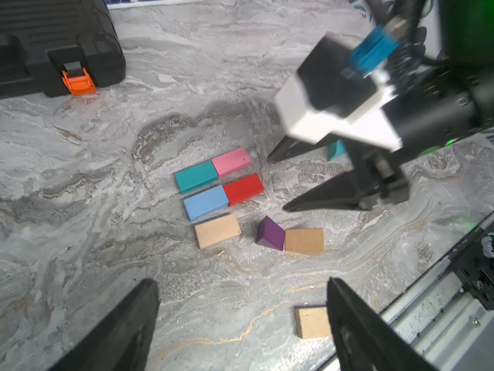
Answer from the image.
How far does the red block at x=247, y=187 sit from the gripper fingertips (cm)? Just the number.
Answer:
25.2
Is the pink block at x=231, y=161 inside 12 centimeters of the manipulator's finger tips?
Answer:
No.
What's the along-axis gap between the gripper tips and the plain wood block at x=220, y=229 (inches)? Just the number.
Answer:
7.0
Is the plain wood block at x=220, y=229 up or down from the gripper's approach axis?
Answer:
down
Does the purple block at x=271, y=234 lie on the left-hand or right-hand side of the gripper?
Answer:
right
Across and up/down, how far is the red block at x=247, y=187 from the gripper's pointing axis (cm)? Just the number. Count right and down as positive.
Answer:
(0.6, 9.7)
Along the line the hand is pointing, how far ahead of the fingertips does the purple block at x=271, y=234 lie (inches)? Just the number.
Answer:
7.0
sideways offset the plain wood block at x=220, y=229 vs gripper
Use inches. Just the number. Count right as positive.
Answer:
-1.3
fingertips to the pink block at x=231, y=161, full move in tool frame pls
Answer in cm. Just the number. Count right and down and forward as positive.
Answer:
(-1.9, 7.1, 26.2)
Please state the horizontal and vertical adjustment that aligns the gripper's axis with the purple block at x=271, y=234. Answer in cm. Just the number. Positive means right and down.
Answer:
(4.0, 13.6)
